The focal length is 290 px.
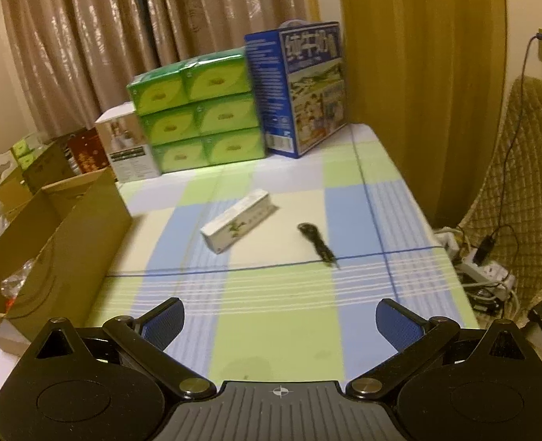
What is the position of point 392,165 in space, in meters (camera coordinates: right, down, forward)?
(0.246, -0.112, 0.553)

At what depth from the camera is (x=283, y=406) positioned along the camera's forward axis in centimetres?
5.0

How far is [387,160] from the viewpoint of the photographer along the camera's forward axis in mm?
570

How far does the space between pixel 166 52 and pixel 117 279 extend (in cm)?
131.8

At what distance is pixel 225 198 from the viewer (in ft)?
1.859

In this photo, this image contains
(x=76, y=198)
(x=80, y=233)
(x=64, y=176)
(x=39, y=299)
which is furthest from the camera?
(x=64, y=176)

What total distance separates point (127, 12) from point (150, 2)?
0.158 m

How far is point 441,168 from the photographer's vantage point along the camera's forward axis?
81.2 centimetres

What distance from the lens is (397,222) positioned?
1.406 ft

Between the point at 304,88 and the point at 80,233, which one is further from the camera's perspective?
the point at 304,88

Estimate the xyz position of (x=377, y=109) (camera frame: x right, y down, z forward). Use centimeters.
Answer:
(28.0, -29.9, 70.6)

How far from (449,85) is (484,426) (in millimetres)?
866

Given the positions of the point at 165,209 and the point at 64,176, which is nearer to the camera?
the point at 165,209

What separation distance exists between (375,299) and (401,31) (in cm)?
64.6

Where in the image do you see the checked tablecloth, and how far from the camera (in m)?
(281,312), 0.349 m

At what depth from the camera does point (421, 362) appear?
6.1cm

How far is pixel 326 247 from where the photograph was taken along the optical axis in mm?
403

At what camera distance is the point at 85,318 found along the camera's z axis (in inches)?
14.80
